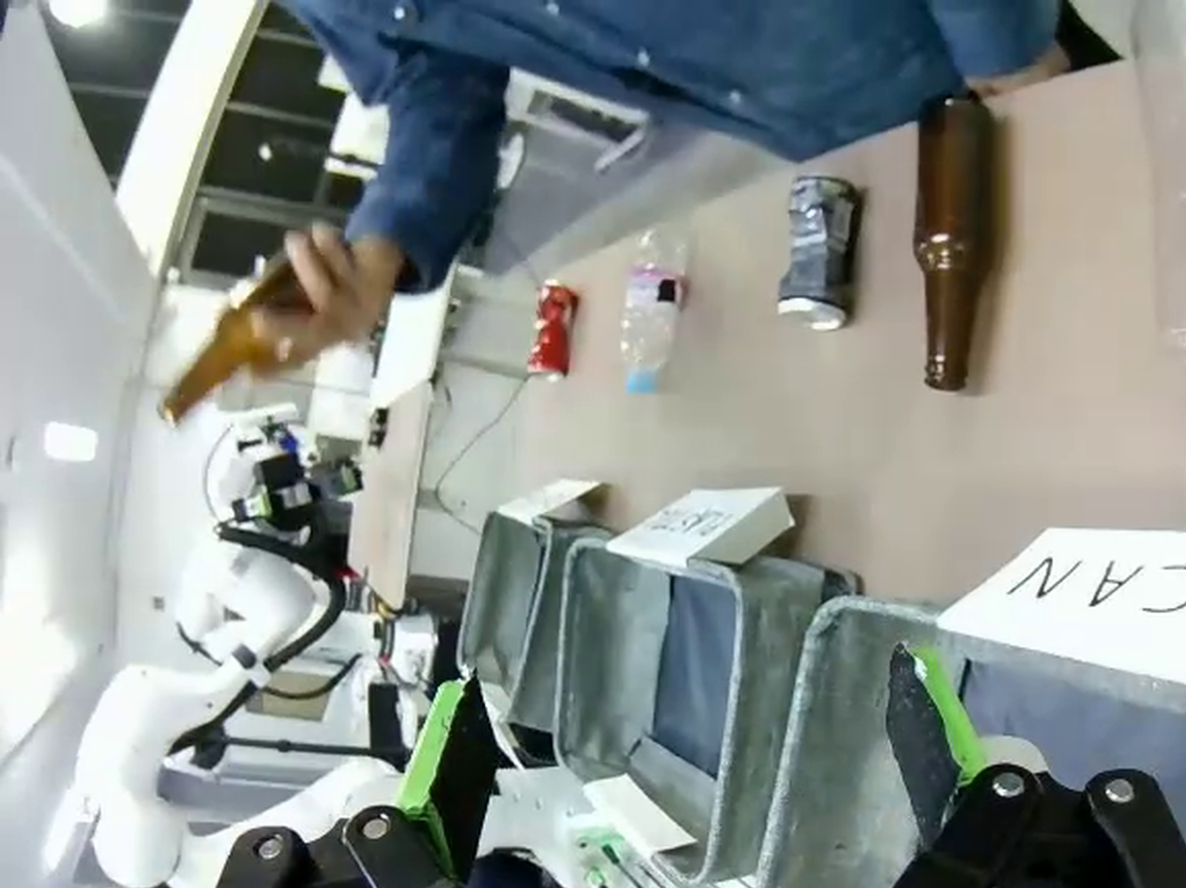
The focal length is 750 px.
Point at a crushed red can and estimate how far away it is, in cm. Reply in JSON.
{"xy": [549, 358], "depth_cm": 101.0}
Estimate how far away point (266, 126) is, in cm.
404.4
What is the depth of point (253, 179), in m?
4.139
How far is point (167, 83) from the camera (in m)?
3.345
